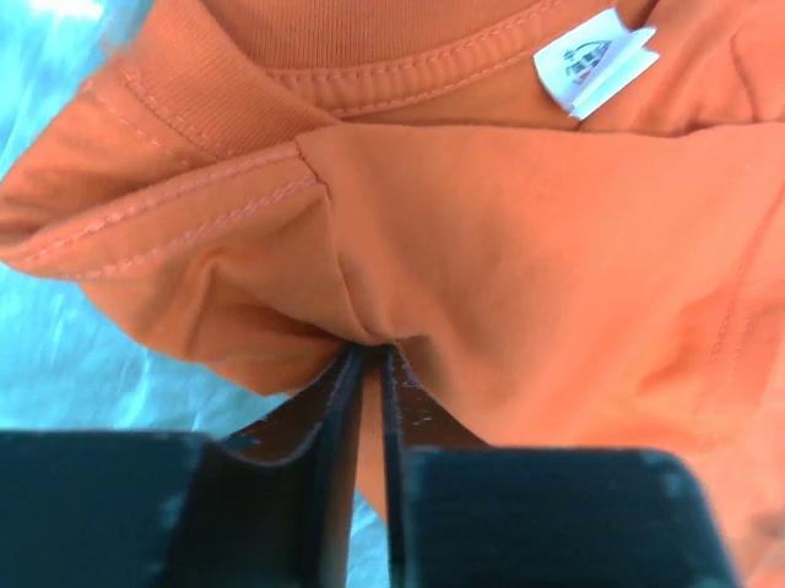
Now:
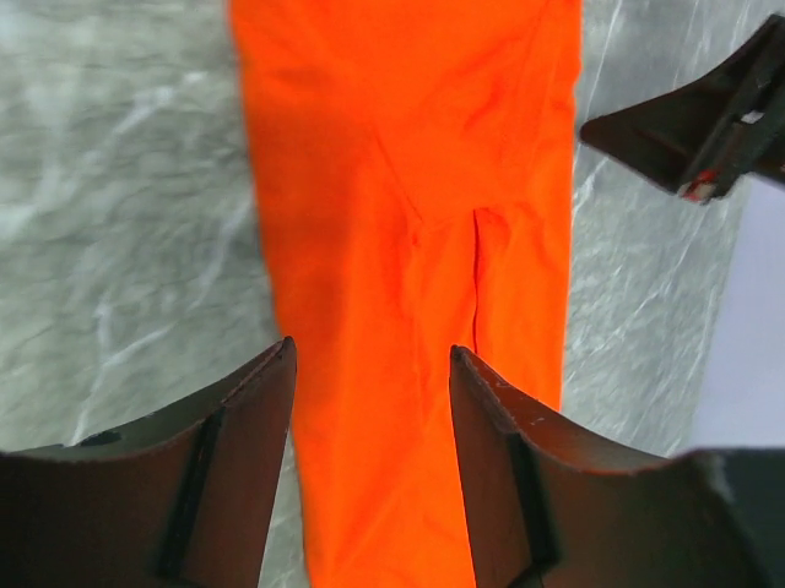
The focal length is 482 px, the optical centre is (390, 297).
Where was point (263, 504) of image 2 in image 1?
on the gripper
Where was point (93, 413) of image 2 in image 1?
out of view
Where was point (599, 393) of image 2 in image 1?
out of view
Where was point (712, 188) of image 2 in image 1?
out of view
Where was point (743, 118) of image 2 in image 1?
out of view
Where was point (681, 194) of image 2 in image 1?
out of view
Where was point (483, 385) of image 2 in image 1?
on the gripper
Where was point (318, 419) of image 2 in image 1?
out of view
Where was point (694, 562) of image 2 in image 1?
on the gripper
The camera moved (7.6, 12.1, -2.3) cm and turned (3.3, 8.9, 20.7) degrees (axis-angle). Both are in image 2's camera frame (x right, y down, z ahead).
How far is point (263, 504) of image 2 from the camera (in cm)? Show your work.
Same point in image 1: it moves with the camera, so can't triangulate
Depth ≈ 11.4 cm
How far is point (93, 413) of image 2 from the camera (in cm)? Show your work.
Same point in image 1: out of view, so can't triangulate
Depth ≈ 20.1 cm
